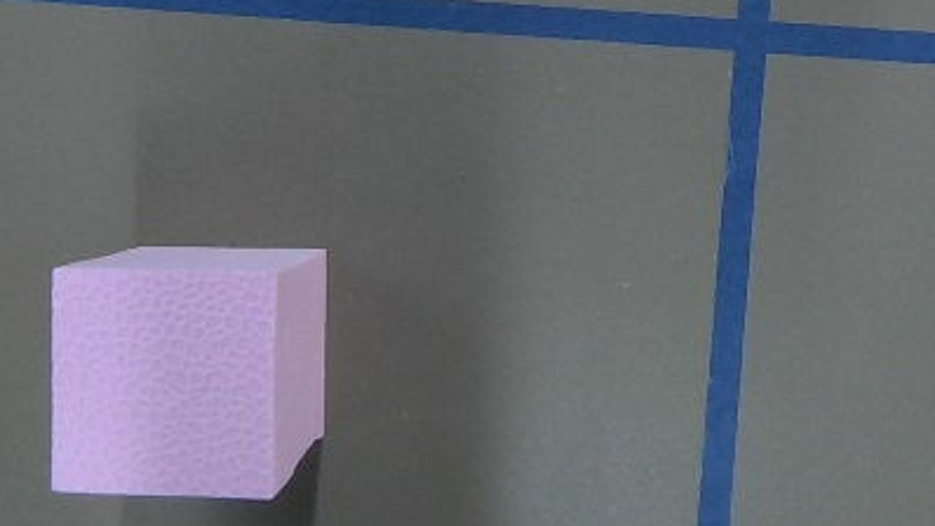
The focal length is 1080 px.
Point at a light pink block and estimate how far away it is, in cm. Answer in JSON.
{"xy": [186, 376], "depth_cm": 28.5}
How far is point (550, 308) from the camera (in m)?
0.347
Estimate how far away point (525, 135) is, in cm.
34.7
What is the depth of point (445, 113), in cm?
34.8
